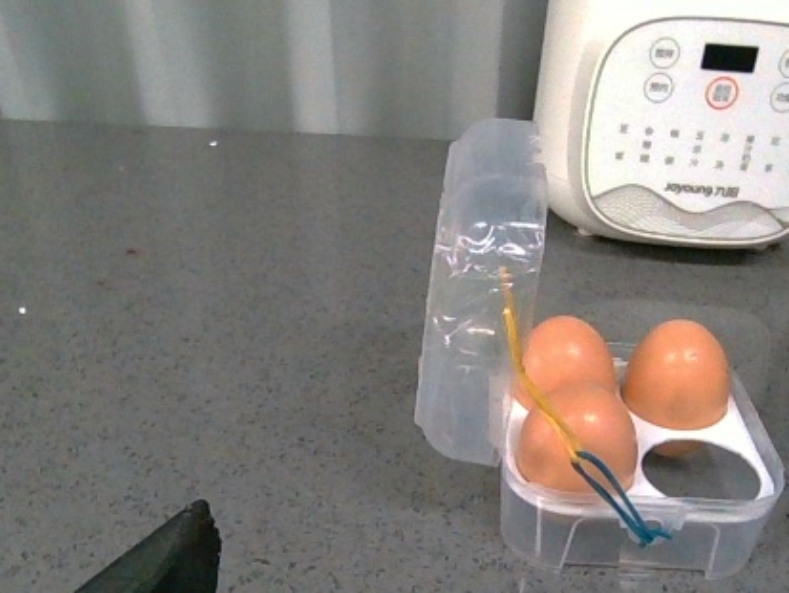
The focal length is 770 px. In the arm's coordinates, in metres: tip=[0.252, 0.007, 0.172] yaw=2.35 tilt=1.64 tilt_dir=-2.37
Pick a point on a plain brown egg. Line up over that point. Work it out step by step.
Plain brown egg: at (679, 373)
Spot straight below the gripper: below the picture
Gap right in the picture ~ 0.081 m
Gap up in the picture ~ 0.186 m
Picture right, in the arm's axes = (cos(yaw), sin(yaw)) = (cos(2.35), sin(2.35)) = (-0.703, 0.711)
Picture up, in the arm's axes = (-sin(yaw), cos(yaw)) = (-0.711, -0.703)
Move = gap right * picture right + gap up * picture up = 0.081 * (-0.703, 0.711) + 0.186 * (-0.711, -0.703) = (-0.189, -0.073) m
Goal = tip + move = (0.252, 0.007) + (-0.189, -0.073) = (0.063, -0.066) m
Length of the move = sqrt((-0.189)**2 + (-0.073)**2) = 0.203 m
Lined up to begin with (within 0.02 m)? 0.203 >= 0.02, so no
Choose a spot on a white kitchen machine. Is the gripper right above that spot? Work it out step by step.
White kitchen machine: at (713, 23)
Spot straight below the gripper: below the picture
Gap right in the picture ~ 0.138 m
Gap up in the picture ~ 0.391 m
Picture right, in the arm's axes = (cos(yaw), sin(yaw)) = (cos(2.35), sin(2.35)) = (-0.703, 0.711)
Picture up, in the arm's axes = (-sin(yaw), cos(yaw)) = (-0.711, -0.703)
Move = gap right * picture right + gap up * picture up = 0.138 * (-0.703, 0.711) + 0.391 * (-0.711, -0.703) = (-0.375, -0.177) m
Goal = tip + move = (0.252, 0.007) + (-0.375, -0.177) = (-0.123, -0.170) m
Length of the move = sqrt((-0.375)**2 + (-0.177)**2) = 0.415 m
Lined up (within 0.02 m)? 0.415 >= 0.02, so no
